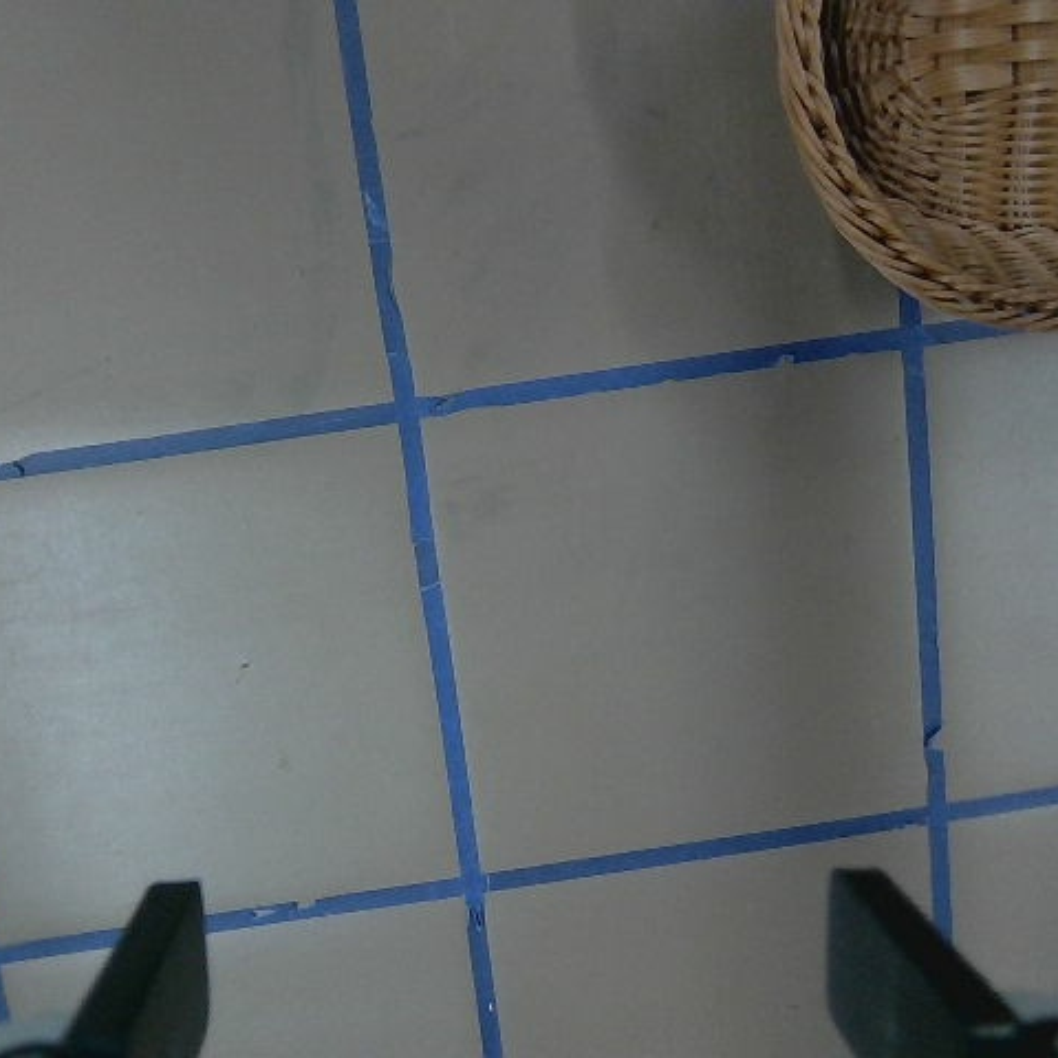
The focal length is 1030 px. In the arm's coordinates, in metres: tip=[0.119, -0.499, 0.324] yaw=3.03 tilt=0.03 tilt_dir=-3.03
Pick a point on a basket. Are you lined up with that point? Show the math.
Basket: at (966, 126)
Going straight down, the gripper lands at: (439, 581)
Gap right in the picture ≈ 0.234 m
Gap up in the picture ≈ 0.196 m
Picture right, in the arm's axes = (cos(yaw), sin(yaw)) = (cos(3.03), sin(3.03)) = (-0.994, 0.111)
Picture up, in the arm's axes = (-sin(yaw), cos(yaw)) = (-0.111, -0.994)
Move = gap right × picture right + gap up × picture up = 0.234 × (-0.994, 0.111) + 0.196 × (-0.111, -0.994) = (-0.254, -0.169) m
Target = tip + move = (0.119, -0.499) + (-0.254, -0.169) = (-0.135, -0.668) m
Distance to move = √((-0.254)² + (-0.169)²) = 0.305 m
Lined up (within 0.02 m)? 0.305 ≥ 0.02, so no
